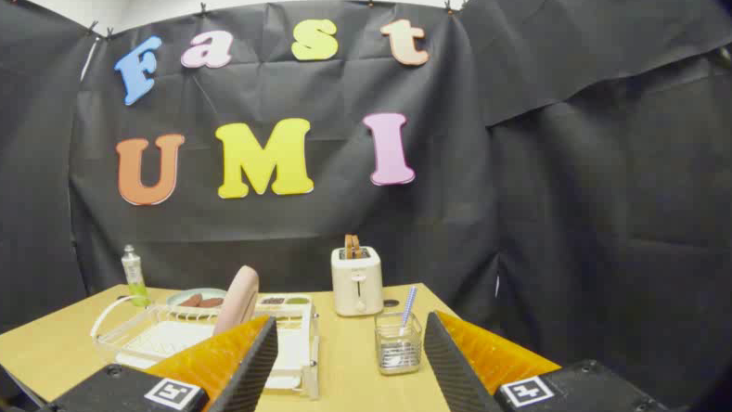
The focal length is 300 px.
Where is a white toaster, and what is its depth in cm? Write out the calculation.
Location: (356, 280)
Endpoints: (333, 283), (381, 279)
Size in pixels = sqrt((381 - 333)^2 + (283 - 279)^2) = 48 px
Real size: about 12.1 cm
Depth = focal length * real size / size in pixels = 300 * 12.1 / 48 = 75.6 cm
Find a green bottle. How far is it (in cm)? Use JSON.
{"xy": [134, 276], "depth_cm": 67.3}
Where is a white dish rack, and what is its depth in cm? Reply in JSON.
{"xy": [186, 334], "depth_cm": 54.0}
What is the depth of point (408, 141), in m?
1.083
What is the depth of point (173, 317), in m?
0.625
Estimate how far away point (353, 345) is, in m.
0.567
